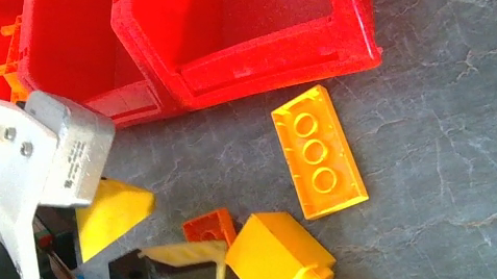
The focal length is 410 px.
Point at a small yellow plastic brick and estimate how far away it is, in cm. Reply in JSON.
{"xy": [318, 155], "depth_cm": 21.2}
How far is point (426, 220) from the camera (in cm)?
18.3
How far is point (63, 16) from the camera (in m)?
0.32
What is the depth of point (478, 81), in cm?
17.6
